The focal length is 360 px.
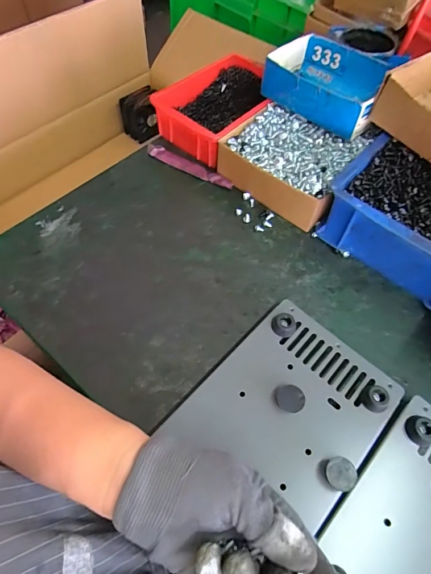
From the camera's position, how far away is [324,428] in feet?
1.086

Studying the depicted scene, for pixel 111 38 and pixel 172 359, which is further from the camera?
pixel 111 38

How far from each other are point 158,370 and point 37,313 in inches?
5.87

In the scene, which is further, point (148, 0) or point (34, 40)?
point (148, 0)

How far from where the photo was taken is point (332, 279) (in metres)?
0.432

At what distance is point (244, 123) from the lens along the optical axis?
494mm

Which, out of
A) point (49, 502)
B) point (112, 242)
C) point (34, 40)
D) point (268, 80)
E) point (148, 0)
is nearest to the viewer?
point (49, 502)

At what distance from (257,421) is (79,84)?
2.500ft

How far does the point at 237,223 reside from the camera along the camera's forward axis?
47.6 centimetres

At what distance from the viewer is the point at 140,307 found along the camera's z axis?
40.2 cm

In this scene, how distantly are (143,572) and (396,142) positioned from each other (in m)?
0.544

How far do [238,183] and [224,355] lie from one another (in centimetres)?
24.8

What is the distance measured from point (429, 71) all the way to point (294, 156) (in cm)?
19.6

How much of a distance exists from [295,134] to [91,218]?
30.1cm

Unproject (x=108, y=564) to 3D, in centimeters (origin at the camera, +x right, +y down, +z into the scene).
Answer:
(-9.0, 23.3, 30.3)

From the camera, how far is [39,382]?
0.936 feet

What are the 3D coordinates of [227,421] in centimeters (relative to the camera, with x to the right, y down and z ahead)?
(1.1, 12.4, 33.1)

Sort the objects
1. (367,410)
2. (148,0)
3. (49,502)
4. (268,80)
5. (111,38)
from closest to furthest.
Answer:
(49,502)
(367,410)
(268,80)
(111,38)
(148,0)

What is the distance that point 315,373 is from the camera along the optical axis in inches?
14.08

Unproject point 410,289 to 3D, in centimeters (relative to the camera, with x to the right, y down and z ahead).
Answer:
(22.6, 0.3, 41.7)

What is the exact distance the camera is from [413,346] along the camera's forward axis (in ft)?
1.279

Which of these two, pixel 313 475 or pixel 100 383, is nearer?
pixel 313 475

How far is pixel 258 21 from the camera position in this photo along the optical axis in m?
0.849
